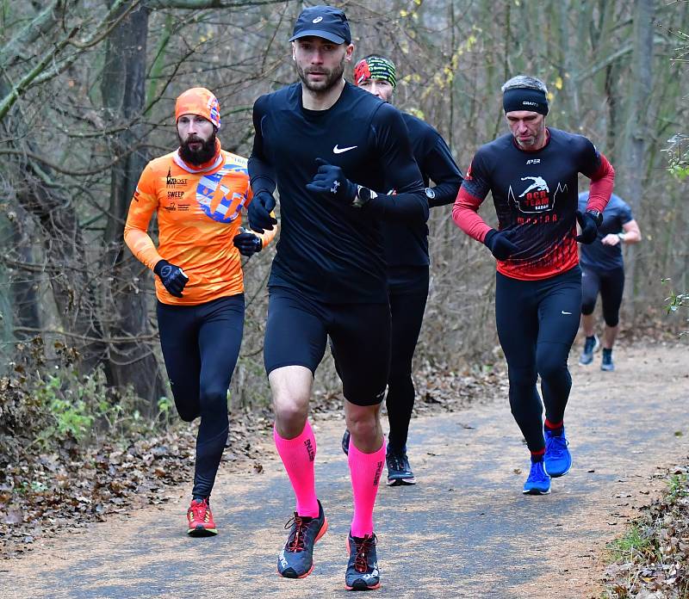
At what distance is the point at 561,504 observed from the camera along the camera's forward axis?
42.6ft

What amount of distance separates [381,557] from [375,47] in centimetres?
1526

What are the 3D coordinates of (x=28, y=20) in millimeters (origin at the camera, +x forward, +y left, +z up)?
(21660, 3393, 3005)

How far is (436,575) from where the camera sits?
10.3m

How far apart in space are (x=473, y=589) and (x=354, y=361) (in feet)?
4.34

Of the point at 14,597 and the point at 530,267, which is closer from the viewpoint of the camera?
the point at 14,597

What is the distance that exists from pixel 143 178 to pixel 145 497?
9.19 feet

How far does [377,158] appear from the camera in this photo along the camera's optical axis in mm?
9193

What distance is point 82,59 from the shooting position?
24084mm

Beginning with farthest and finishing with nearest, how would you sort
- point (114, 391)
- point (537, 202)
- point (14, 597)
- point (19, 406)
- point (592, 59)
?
point (592, 59) → point (114, 391) → point (19, 406) → point (537, 202) → point (14, 597)

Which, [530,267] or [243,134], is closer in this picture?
[530,267]

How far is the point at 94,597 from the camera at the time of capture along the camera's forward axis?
10.2 metres

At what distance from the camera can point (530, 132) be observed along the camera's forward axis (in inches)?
510

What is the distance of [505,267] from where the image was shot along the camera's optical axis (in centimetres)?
1334

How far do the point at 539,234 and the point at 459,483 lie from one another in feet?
8.40

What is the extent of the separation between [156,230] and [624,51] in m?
23.5

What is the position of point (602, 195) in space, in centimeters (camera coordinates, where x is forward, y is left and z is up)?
(1403, -180, 72)

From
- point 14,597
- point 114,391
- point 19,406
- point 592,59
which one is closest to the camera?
point 14,597

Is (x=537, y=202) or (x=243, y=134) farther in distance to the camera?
(x=243, y=134)

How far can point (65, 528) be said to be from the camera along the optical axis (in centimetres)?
1344

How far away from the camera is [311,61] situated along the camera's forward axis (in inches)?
353

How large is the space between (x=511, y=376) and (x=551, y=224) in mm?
1094

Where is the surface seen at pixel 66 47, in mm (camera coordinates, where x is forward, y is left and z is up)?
(21047, 2902, 2632)
